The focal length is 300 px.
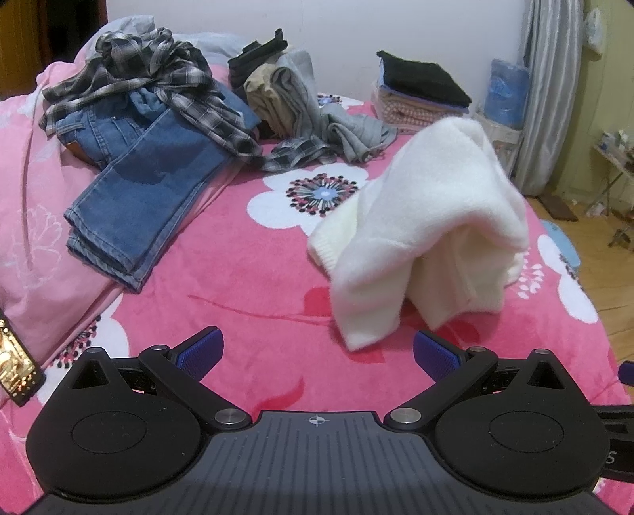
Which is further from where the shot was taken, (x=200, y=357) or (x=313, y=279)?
(x=313, y=279)

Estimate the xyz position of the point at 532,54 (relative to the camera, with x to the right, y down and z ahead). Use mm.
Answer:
(1235, -1192, 1040)

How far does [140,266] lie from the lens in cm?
35.7

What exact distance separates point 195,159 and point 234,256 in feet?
0.64

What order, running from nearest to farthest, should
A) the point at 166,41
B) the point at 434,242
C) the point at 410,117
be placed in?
the point at 434,242 → the point at 166,41 → the point at 410,117

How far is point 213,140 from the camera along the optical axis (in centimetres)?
46.1

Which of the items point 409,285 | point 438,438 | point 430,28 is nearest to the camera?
point 438,438

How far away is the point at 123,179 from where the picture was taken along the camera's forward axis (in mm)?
364

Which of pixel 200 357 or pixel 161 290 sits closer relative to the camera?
pixel 200 357

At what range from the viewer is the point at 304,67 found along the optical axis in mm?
638

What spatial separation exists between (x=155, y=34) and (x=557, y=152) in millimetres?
1917

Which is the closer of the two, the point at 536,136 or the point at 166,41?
the point at 166,41

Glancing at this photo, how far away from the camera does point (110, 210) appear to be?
33.6 cm

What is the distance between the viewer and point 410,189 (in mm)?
233

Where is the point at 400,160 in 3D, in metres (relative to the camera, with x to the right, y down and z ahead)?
(0.077, -0.093, 0.257)

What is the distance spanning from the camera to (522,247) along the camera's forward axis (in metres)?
0.23

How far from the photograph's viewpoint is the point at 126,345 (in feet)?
0.96

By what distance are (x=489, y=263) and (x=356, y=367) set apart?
189 mm

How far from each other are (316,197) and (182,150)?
0.790 ft

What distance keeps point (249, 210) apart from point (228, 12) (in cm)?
157.5

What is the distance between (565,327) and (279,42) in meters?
0.77

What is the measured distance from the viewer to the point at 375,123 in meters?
0.69

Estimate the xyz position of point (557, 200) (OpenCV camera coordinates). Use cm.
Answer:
(158.1, -39.8, 145.2)
